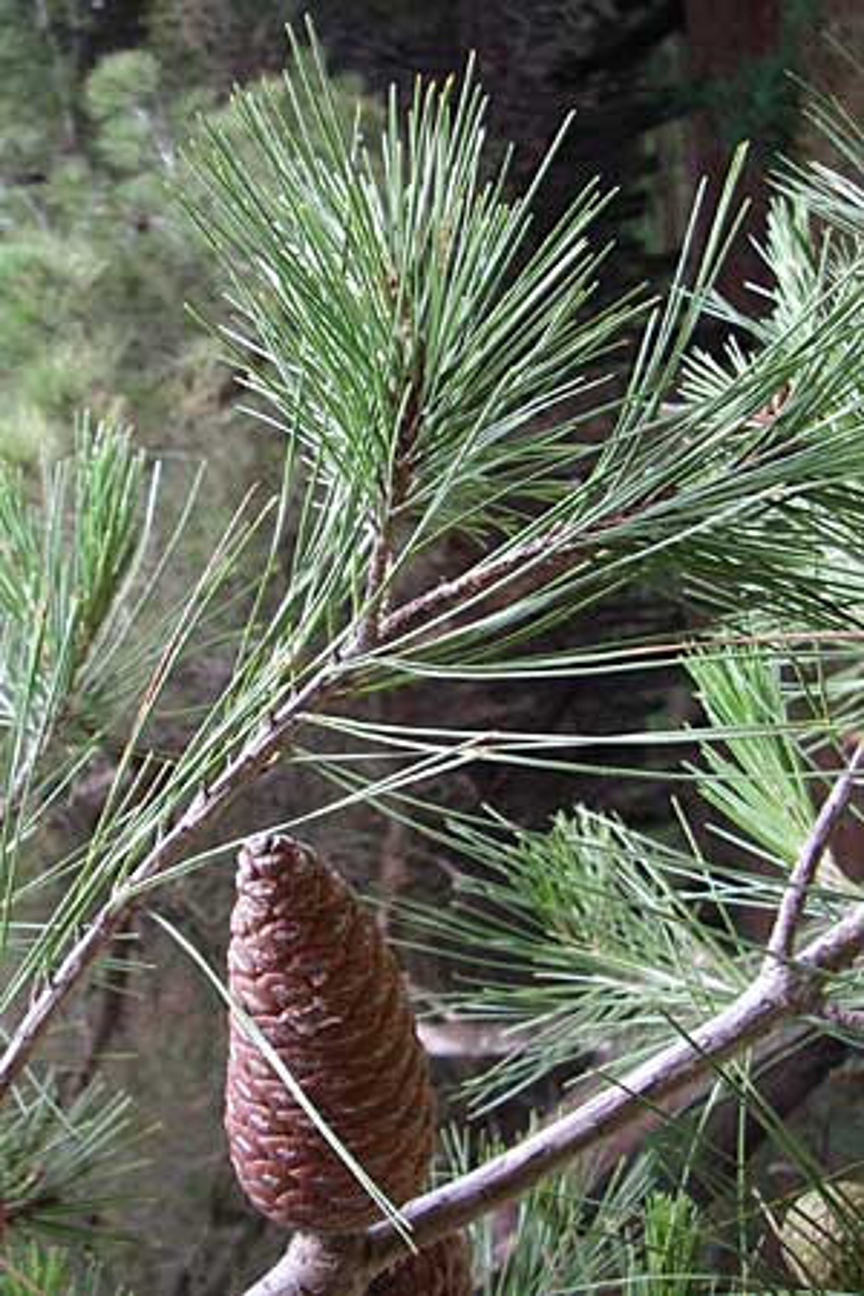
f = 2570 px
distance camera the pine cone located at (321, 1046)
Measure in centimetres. Close to 64.6 centimetres.
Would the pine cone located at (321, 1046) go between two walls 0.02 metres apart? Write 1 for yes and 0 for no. 0
